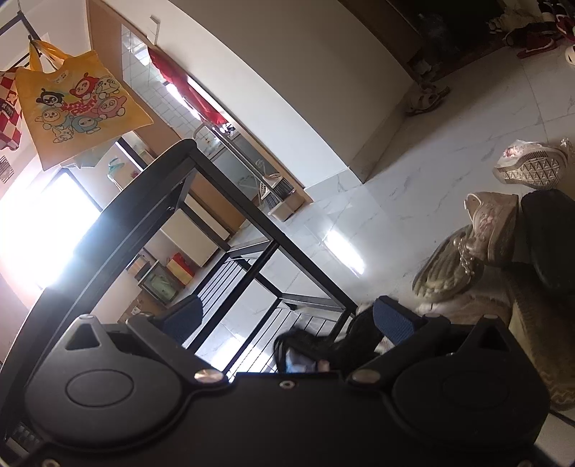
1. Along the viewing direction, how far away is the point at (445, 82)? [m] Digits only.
1.207
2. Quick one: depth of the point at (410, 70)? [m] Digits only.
1.436
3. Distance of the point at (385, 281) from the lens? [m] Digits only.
0.552
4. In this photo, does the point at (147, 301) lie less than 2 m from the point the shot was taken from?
No.
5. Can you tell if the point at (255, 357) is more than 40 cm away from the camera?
Yes.
